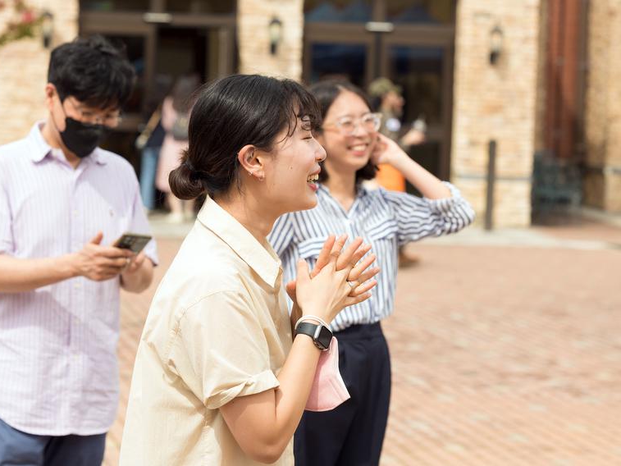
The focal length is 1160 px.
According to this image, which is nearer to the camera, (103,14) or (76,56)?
(76,56)

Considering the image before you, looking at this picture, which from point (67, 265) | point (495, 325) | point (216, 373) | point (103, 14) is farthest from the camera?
point (103, 14)

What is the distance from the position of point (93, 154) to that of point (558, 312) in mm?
7855

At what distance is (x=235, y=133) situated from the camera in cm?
229

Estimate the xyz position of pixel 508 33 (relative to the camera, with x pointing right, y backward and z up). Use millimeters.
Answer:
(3115, -18275, 3147)

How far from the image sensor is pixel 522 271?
44.0ft

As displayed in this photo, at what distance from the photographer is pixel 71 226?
3.36 metres

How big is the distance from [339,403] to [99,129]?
4.43 ft

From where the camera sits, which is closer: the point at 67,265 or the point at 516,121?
the point at 67,265

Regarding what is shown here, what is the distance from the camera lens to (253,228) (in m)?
2.36

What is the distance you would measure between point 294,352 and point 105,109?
1.42 metres

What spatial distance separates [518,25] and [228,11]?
455 cm

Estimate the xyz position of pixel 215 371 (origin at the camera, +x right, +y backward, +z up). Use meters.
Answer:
(-0.17, -2.12, -0.25)

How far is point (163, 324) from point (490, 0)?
16.7 meters

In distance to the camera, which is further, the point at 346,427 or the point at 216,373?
the point at 346,427

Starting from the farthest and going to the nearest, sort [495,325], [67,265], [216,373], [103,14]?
[103,14] → [495,325] → [67,265] → [216,373]

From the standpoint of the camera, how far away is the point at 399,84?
18.6 m

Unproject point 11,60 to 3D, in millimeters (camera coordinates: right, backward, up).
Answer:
(-4516, -17588, 2605)

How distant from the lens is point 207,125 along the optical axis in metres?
2.32

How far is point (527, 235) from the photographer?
1755 cm

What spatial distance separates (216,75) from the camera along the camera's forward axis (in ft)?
59.8

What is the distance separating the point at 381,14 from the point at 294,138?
1637cm

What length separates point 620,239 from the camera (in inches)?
690
